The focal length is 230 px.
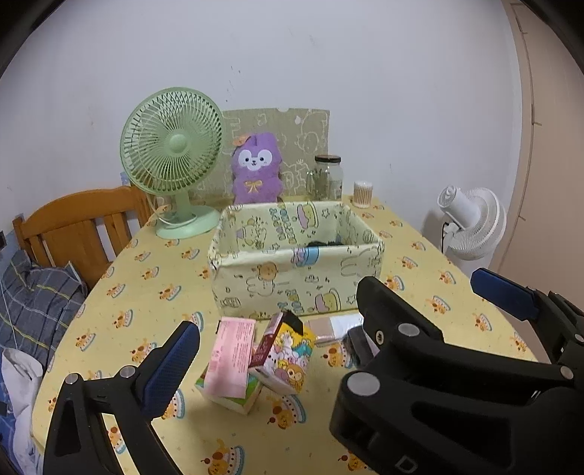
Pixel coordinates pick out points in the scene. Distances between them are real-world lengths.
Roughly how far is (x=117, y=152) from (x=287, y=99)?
1.861 feet

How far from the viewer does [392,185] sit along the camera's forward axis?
2.486 feet

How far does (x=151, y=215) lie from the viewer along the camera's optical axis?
0.65 meters

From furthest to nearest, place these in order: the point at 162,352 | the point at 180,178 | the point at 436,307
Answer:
the point at 180,178
the point at 436,307
the point at 162,352

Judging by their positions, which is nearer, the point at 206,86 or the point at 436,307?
the point at 436,307

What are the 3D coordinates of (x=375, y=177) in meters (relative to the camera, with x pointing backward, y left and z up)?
(-0.738, -0.284, 0.209)

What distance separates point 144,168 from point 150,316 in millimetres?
261

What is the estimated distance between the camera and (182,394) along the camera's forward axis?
6.80 inches

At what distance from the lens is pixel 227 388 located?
16.4 centimetres

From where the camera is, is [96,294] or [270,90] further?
[270,90]

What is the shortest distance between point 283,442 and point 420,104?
93.6 centimetres

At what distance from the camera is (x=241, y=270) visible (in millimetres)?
228

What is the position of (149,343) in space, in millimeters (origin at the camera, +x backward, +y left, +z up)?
(-225, 179, -129)

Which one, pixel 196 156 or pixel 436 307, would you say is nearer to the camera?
pixel 436 307

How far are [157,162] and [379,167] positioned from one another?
2.169ft

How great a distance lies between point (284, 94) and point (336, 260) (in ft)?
1.86

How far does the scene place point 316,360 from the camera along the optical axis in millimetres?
221

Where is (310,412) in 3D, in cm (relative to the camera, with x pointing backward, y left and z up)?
(-16.6, -1.7, -15.9)

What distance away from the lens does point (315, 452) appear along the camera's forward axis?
0.13 meters

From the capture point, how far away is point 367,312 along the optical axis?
84mm

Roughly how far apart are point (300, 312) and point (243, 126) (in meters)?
0.56

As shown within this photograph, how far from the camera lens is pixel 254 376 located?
0.18 meters

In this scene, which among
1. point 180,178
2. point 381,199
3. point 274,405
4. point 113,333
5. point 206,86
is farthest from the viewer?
point 381,199
